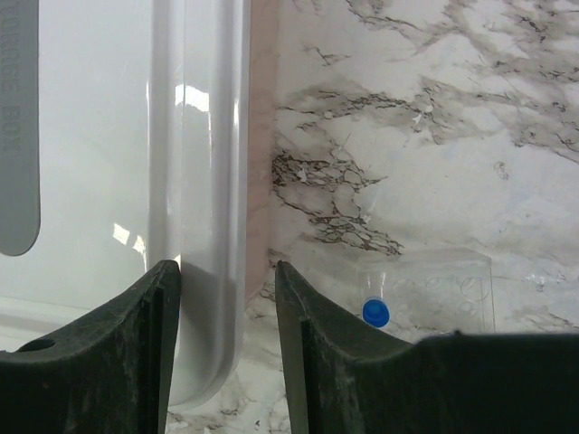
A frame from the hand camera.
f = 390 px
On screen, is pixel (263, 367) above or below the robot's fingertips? Below
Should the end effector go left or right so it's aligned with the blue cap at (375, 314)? Right
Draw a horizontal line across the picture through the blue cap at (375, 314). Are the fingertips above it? Yes
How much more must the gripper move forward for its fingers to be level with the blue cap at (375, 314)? Roughly 7 millimeters
